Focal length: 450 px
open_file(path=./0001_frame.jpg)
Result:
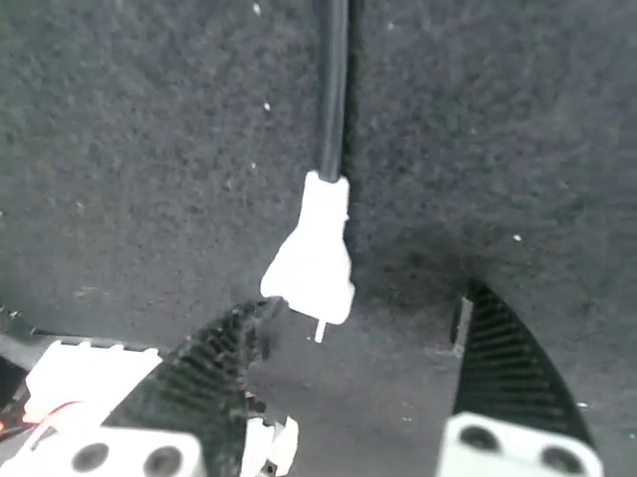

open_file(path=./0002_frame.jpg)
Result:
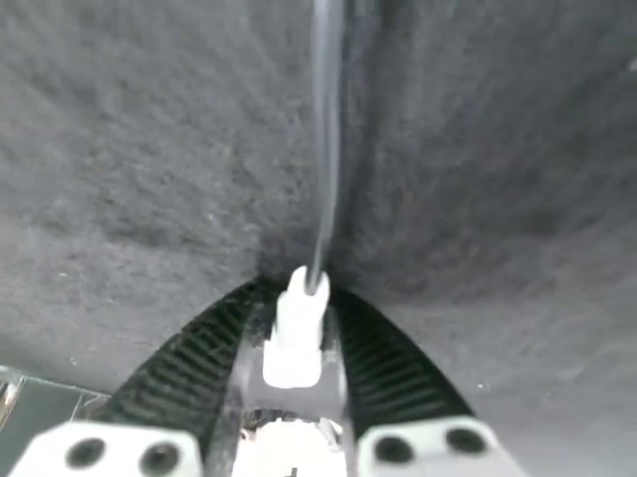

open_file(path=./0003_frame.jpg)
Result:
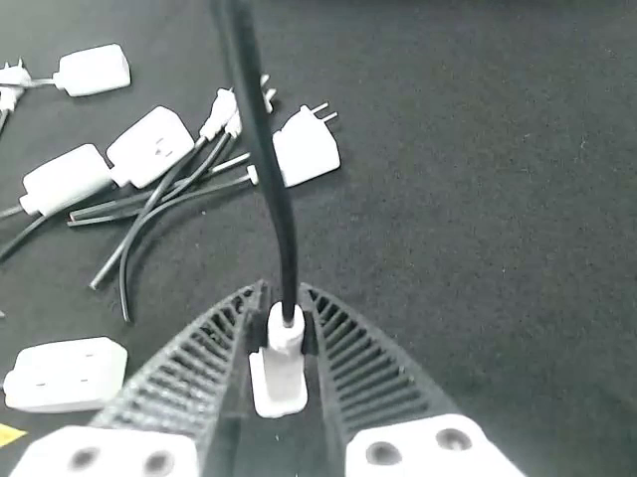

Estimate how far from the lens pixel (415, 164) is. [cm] 27.1 cm
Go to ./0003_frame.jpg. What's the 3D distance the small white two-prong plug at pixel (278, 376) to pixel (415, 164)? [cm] 17.7 cm
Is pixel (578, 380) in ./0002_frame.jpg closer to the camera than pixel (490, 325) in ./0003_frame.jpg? yes
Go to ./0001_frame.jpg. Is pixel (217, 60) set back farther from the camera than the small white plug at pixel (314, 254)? no
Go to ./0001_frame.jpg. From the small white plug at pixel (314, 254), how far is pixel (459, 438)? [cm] 5.1 cm
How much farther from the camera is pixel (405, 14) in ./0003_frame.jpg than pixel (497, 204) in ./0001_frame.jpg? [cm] 26.4 cm
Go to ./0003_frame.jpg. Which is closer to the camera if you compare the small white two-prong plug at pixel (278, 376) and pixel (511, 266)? the small white two-prong plug at pixel (278, 376)
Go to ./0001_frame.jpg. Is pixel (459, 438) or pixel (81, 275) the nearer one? pixel (459, 438)
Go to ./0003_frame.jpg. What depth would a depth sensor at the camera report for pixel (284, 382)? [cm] 13.4 cm
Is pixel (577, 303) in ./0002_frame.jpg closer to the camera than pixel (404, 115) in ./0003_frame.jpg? yes
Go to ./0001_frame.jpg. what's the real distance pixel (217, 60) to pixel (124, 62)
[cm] 2.1 cm
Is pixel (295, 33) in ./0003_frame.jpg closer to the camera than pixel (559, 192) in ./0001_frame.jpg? no
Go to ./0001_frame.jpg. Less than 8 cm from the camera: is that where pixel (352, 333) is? no
